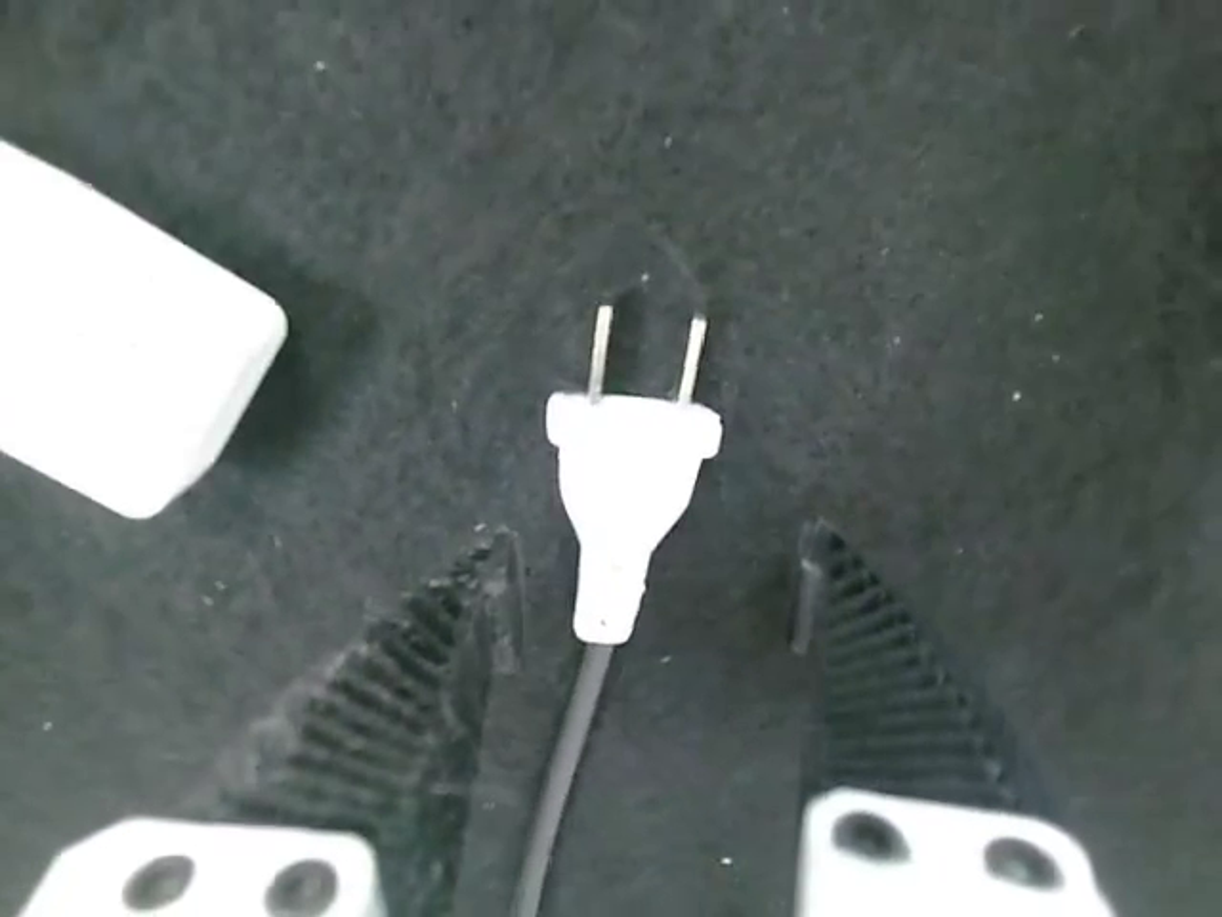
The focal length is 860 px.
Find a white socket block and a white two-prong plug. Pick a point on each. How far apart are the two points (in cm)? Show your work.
White socket block: pixel (138, 352), depth: about 10.7 cm
White two-prong plug: pixel (634, 453), depth: about 12.1 cm
Gap across the image: about 6.3 cm
Depth gap = 12.1 - 10.7 = 1.4 cm
Distance = sqrt(gap across the image^2 + depth gap^2) = sqrt(6.3^2 + 1.4^2) = 6.5 cm
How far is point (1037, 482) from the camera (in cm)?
13.7
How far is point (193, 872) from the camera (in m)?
0.073
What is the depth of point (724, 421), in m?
0.130
